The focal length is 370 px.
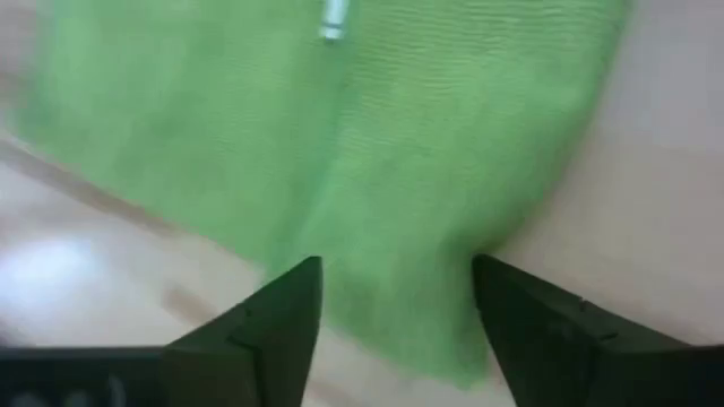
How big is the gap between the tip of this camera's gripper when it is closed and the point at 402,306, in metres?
0.029

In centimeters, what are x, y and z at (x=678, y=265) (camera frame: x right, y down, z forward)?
(8.7, 1.7, 10.0)

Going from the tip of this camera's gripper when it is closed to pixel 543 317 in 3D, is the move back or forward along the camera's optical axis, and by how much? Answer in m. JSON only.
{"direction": "back", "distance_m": 0.039}

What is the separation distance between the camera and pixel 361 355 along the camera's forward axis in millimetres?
143

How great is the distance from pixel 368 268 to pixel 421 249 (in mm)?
22

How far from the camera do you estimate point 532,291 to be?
78 mm

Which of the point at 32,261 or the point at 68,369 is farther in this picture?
the point at 32,261

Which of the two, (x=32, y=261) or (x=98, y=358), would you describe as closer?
(x=98, y=358)

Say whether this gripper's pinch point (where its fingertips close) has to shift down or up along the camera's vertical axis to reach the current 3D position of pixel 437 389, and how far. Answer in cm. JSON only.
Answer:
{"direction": "down", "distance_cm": 4.8}

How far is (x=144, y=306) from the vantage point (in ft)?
0.640

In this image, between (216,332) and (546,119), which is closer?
(216,332)

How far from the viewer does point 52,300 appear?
0.231 m

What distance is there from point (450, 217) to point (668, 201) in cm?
5.9

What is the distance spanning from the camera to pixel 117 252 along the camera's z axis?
0.659 feet

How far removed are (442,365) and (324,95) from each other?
10.7 cm

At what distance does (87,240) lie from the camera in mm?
211

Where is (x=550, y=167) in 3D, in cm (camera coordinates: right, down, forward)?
(5.6, -1.1, 10.9)

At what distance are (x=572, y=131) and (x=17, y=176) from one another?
31.4cm

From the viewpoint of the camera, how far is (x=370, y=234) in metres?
0.135

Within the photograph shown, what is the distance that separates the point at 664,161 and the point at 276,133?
0.425 feet

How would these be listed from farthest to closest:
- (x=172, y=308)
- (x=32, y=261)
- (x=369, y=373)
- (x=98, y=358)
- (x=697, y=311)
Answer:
(x=32, y=261)
(x=172, y=308)
(x=369, y=373)
(x=697, y=311)
(x=98, y=358)

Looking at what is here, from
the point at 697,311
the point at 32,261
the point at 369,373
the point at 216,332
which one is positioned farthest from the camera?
the point at 32,261

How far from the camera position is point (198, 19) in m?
0.163

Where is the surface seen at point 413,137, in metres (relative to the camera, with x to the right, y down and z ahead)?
(0.018, -0.023, 0.126)

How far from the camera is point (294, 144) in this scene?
5.81 inches

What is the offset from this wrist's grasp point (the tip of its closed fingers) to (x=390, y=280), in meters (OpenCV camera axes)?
(0.000, 0.009, 0.023)

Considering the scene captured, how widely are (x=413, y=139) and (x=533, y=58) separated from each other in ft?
0.142
